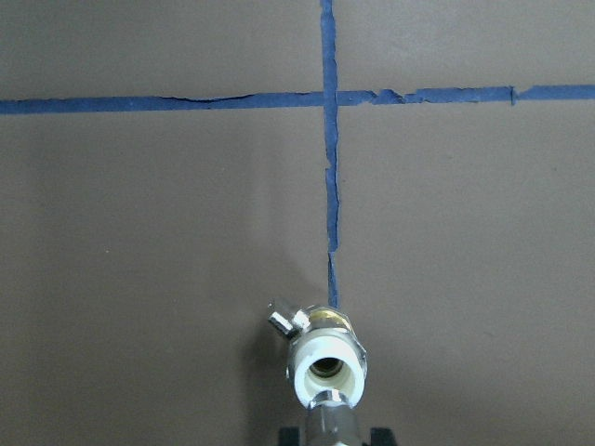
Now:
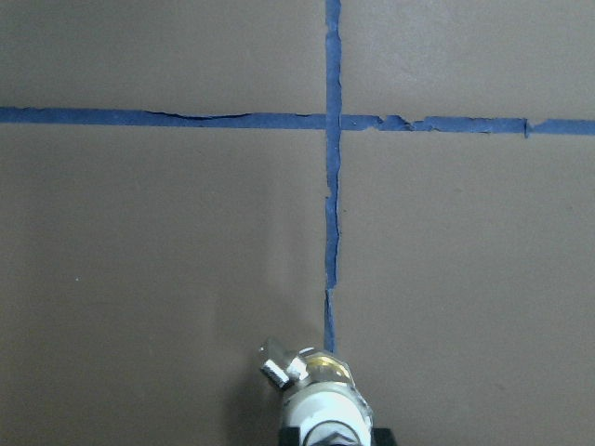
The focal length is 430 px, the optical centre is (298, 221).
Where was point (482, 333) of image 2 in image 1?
[471, 287]
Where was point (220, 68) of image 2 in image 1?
[224, 52]
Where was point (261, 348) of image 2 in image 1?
[270, 304]
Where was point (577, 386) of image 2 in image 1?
[560, 332]
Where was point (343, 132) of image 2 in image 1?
[340, 107]
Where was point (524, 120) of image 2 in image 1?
[511, 88]
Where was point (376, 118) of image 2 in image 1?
[370, 93]
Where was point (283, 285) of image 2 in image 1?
[289, 250]
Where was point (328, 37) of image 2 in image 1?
[323, 18]
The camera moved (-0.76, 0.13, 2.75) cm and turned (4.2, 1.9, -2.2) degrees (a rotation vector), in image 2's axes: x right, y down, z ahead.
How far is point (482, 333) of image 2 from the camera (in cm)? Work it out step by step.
In image 1: (471, 287)
Lens distortion: small
Corrected for the turn = (471, 287) rotated by (-4.2, -1.9, 2.2) degrees = (454, 325)
Shift in x = 454 - 482 = -28 px
Pixels from centre = 454 - 298 = 156 px
Depth = (focal length · move right - pixels from centre · move ahead) / shift = (430 · (-0.76) - 156 · 2.75) / (-28) = (-326.8 - 429) / (-28) = -755.8 / (-28) = 27.0 cm
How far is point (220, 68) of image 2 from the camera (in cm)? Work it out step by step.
In image 1: (224, 52)
Lens distortion: small
Corrected for the turn = (224, 52) rotated by (-4.2, -1.9, 2.2) degrees = (217, 84)
Shift in y = 84 - 68 = 16 px
Pixels from centre = 84 - 221 = -137 px
Depth = (focal length · move down - pixels from centre · move ahead) / shift = (430 · 0.13 - (-137) · 2.75) / 16 = (55.9 - (-376.75)) / 16 = 432.65 / 16 = 27.0 cm
